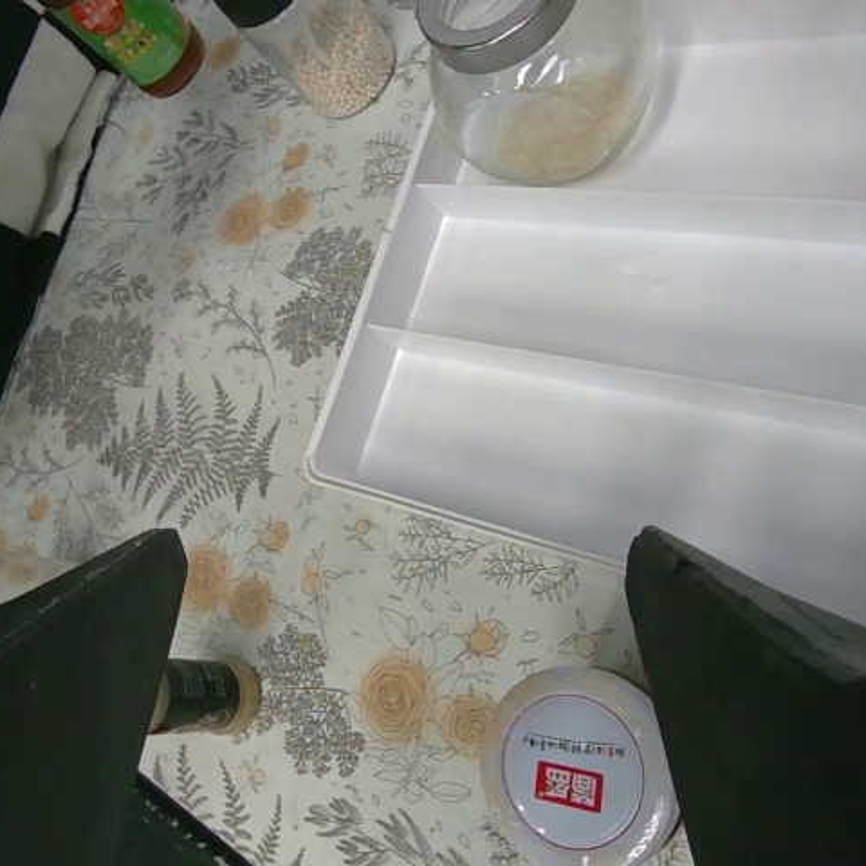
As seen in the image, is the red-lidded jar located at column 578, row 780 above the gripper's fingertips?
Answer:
No.
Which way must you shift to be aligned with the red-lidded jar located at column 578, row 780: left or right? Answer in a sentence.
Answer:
With respect to the fingers, the red-lidded jar located at column 578, row 780 is located on the right.
